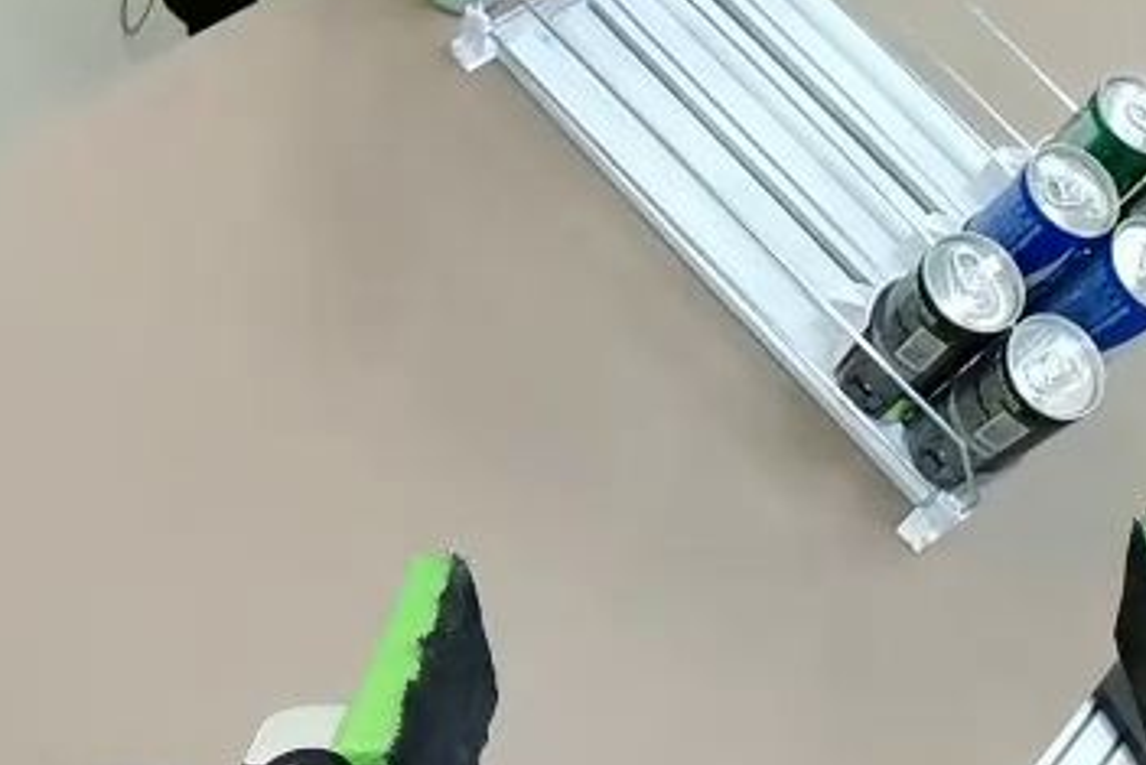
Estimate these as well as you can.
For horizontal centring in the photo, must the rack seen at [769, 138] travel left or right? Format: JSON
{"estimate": "left"}
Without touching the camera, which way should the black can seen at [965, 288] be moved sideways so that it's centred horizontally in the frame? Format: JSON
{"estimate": "left"}
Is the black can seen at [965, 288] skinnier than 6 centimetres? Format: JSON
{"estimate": true}
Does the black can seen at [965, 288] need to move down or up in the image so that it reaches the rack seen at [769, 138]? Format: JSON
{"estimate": "up"}
